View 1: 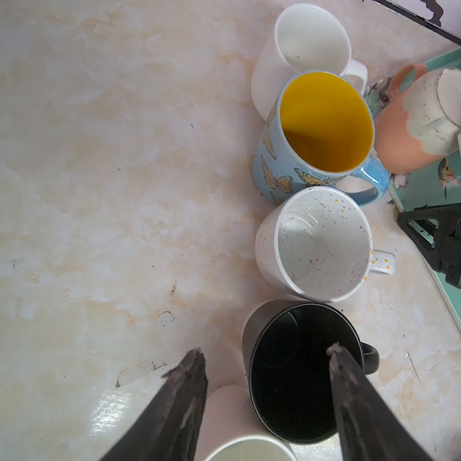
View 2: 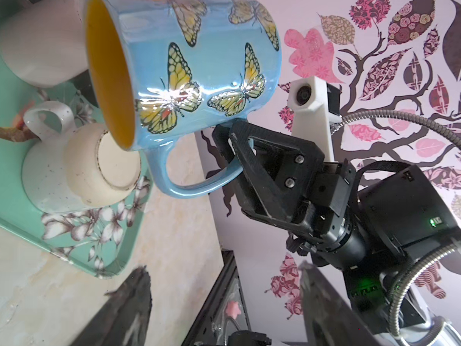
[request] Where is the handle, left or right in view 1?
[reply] right
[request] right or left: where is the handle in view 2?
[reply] left
